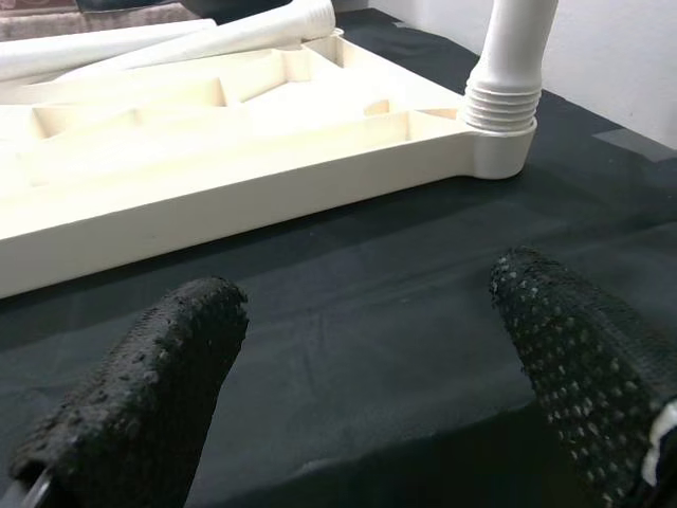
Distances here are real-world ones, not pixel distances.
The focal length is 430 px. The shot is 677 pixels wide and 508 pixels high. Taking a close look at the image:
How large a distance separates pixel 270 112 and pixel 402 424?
284 mm

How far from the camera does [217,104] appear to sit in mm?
398

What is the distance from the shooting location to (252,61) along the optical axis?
45.6cm

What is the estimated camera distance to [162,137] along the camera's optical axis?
312 mm

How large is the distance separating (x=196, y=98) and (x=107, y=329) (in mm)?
245

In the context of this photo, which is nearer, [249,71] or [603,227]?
[603,227]

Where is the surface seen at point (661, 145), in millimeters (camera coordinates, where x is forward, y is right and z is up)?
(349, 261, 87)

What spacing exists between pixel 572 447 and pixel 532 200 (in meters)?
0.240

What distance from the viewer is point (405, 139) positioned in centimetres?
32.8

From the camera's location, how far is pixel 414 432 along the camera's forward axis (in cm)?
16.7

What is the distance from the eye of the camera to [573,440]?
7.2cm

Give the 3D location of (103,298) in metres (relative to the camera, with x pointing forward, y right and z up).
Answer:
(0.227, -0.126, -0.025)

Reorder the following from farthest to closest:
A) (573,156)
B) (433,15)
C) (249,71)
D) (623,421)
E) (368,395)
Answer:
(433,15) → (249,71) → (573,156) → (368,395) → (623,421)

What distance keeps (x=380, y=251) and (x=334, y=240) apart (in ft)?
0.092

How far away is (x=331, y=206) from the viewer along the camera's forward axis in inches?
10.91

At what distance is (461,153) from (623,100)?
23.6 cm

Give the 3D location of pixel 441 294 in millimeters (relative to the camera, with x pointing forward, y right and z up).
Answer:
(219, 51, -21)

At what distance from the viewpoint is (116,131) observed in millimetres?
314

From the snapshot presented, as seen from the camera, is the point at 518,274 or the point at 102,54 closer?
the point at 518,274

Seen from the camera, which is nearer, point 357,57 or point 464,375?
point 464,375

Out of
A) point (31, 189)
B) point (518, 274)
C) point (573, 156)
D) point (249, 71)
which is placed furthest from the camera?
point (249, 71)

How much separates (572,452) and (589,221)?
229 millimetres

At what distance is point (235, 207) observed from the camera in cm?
25.0
